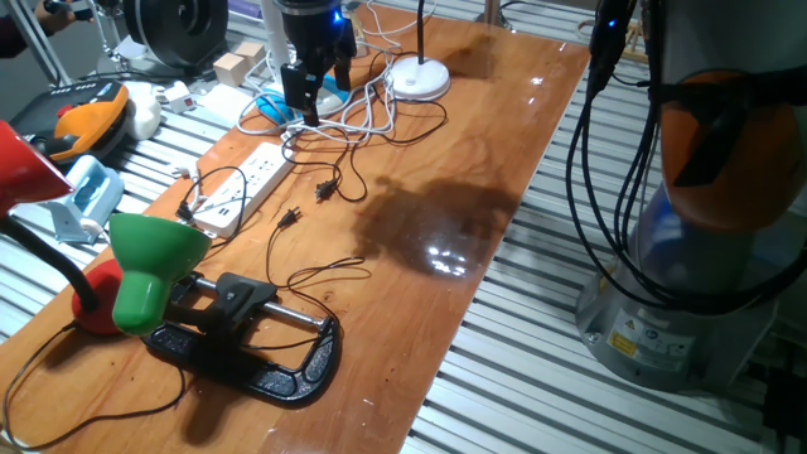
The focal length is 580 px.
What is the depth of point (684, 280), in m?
0.657
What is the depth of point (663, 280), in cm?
66.7
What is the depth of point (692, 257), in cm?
65.7
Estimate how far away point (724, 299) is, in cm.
66.0
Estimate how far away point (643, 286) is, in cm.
68.9
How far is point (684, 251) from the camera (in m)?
0.661
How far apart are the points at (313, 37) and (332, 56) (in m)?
0.072
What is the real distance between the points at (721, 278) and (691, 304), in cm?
4.4
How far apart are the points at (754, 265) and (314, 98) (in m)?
0.573
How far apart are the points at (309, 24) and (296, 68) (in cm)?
5.5
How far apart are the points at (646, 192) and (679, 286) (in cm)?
12.1
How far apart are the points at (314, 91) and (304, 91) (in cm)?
2.6
